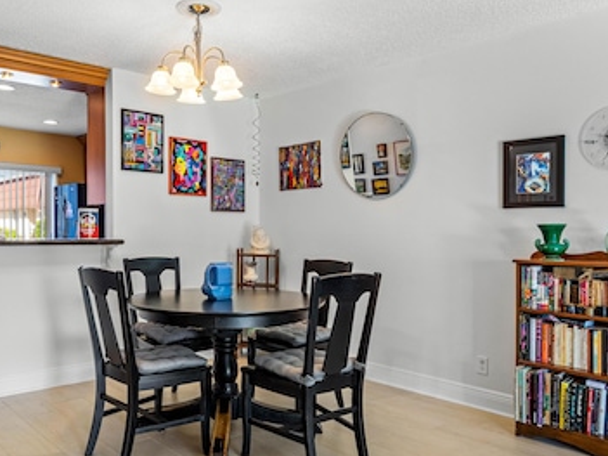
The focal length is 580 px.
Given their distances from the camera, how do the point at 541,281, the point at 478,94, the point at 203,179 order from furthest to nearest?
1. the point at 203,179
2. the point at 478,94
3. the point at 541,281

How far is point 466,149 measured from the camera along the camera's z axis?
12.4ft

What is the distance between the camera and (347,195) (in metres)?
4.44

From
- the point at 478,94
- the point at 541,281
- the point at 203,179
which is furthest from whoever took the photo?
the point at 203,179

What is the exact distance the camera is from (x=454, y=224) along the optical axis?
151 inches

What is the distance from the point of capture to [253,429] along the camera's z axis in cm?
314

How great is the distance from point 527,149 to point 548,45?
0.59 metres

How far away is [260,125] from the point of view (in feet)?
16.7

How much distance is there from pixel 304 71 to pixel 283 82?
325 millimetres

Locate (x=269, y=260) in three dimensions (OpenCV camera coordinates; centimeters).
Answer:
(-31, 28, 493)

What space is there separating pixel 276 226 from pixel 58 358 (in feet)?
6.83

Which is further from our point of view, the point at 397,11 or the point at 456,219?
the point at 456,219

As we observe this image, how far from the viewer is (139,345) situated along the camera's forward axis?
2.97 m

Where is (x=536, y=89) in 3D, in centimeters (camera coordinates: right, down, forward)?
(131, -79, 348)

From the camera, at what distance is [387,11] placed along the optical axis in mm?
3191

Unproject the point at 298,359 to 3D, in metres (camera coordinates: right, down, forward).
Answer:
(-0.03, 0.62, 2.70)

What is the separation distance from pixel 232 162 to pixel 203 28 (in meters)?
1.69

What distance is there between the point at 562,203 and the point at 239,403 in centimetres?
207

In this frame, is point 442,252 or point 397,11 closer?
point 397,11

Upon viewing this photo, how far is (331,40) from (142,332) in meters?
2.12

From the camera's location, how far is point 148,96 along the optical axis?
4271 millimetres

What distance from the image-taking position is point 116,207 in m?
4.09
